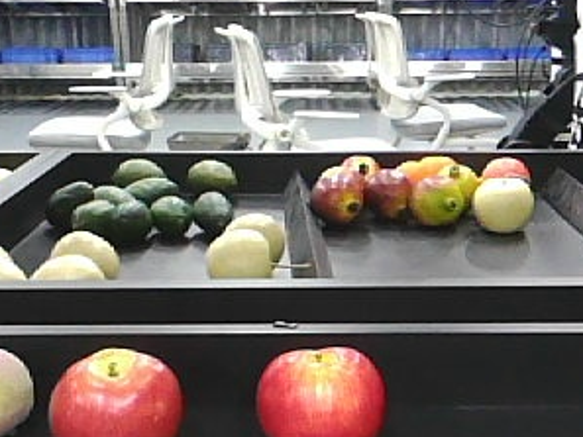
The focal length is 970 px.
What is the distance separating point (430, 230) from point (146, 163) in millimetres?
486

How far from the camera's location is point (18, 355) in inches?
32.90

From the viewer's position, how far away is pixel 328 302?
0.934 metres

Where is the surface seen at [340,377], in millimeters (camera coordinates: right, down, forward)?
(37, 119, 718)

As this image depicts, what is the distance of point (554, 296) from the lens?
926mm

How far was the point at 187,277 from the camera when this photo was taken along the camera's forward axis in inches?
46.92

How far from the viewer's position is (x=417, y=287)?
3.049 feet

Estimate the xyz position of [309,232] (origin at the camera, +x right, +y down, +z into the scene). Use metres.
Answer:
(0.022, 0.018, 1.225)

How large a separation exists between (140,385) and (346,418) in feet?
0.504

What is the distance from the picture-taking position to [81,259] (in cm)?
102.5

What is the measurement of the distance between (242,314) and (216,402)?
0.391ft

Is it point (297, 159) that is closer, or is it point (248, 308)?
point (248, 308)

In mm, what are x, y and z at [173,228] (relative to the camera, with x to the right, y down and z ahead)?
(-163, 15, 1358)

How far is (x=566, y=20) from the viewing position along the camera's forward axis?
93.13 inches

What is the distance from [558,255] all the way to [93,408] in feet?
2.480

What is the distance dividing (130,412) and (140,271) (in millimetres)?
522

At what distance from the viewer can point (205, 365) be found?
83.4 cm

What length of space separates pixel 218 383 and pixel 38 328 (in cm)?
16.4

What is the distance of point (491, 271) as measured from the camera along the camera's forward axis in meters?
1.199
